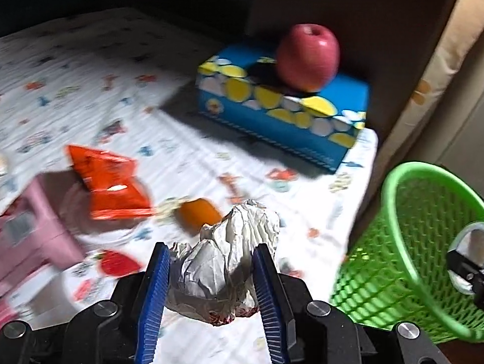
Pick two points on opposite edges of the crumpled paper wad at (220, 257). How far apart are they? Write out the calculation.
True size ≈ 5.5 cm
Edges: (201, 321), (237, 204)
Size in the image = sqrt((237 - 201)^2 + (321 - 204)^2) = 122 px
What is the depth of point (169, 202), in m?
0.333
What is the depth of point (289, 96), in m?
0.355
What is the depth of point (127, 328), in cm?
7.1
